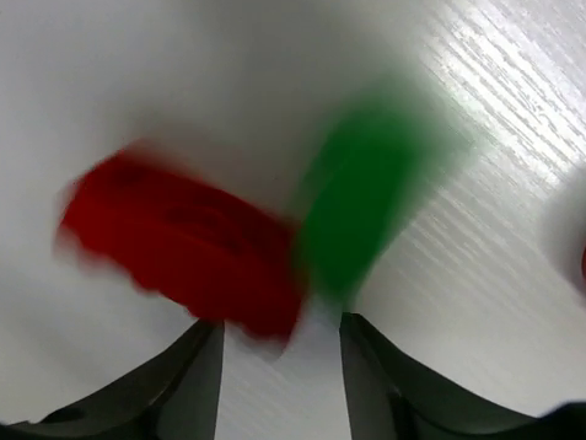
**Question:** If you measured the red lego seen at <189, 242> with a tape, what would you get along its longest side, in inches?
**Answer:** 2.4 in

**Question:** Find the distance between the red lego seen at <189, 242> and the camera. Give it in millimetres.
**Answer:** 113 mm

